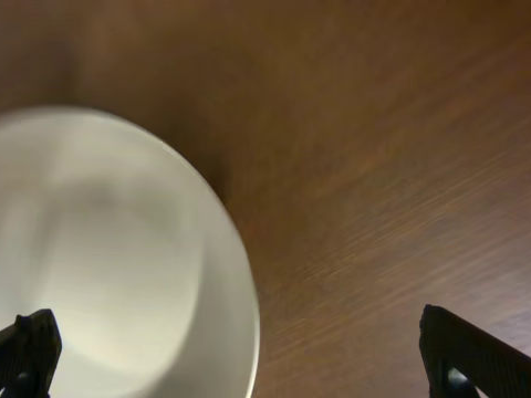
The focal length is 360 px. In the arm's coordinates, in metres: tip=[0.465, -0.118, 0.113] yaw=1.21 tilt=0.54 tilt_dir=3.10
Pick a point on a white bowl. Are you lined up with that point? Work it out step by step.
White bowl: at (60, 217)
Going straight down, the gripper lands at: (267, 275)
Gap right in the picture ≈ -0.131 m
Gap up in the picture ≈ 0.032 m
Picture right, in the arm's axes = (cos(yaw), sin(yaw)) = (cos(1.21), sin(1.21)) = (0.353, 0.936)
Picture up, in the arm's axes = (-sin(yaw), cos(yaw)) = (-0.936, 0.353)
Move = gap right * picture right + gap up * picture up = -0.131 * (0.353, 0.936) + 0.032 * (-0.936, 0.353) = (-0.076, -0.111) m
Target = tip + move = (0.465, -0.118) + (-0.076, -0.111) = (0.389, -0.229) m
Distance to move = sqrt((-0.076)^2 + (-0.111)^2) = 0.135 m
Lined up (within 0.02 m)? 0.135 >= 0.02, so no
